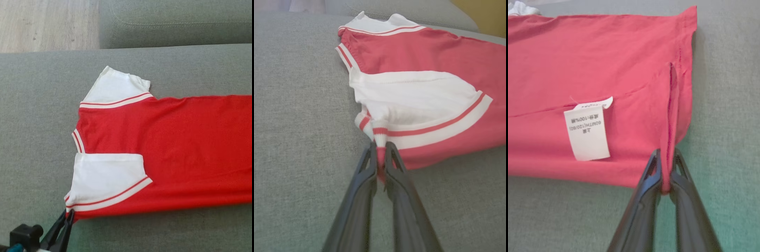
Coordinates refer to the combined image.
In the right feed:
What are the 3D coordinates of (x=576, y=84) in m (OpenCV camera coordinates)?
(-0.058, -0.043, 0.195)

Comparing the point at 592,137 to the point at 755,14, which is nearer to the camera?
the point at 592,137

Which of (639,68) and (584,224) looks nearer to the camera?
(584,224)

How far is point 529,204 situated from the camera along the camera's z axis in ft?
0.480

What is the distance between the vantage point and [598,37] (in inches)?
9.24

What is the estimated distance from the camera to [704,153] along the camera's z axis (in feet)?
0.432

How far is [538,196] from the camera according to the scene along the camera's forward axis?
148 millimetres

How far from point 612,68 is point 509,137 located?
112 mm

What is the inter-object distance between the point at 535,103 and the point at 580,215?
0.123 metres

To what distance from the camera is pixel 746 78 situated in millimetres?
161

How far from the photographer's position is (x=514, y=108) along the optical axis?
0.633 feet

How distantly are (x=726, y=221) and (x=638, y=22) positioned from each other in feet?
0.802

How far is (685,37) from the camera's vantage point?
0.624 feet

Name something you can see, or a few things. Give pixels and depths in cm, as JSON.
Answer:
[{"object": "garment", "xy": [544, 69], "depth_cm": 21.9}]

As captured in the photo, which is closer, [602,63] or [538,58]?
[602,63]

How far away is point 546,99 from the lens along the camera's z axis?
0.630 ft

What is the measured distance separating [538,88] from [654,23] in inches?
6.18

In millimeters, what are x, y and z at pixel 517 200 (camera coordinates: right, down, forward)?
(-94, 61, 151)
